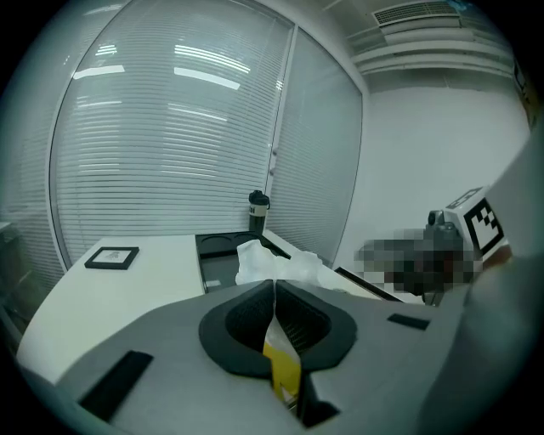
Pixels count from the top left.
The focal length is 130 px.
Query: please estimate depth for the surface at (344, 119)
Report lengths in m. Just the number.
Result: 0.878
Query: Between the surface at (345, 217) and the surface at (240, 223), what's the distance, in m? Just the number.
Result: 1.133
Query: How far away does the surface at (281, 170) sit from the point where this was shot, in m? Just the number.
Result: 0.677
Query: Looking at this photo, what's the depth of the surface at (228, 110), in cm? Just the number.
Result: 43.6
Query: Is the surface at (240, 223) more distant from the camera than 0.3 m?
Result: yes
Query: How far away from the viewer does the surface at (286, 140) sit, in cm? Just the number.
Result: 64.2
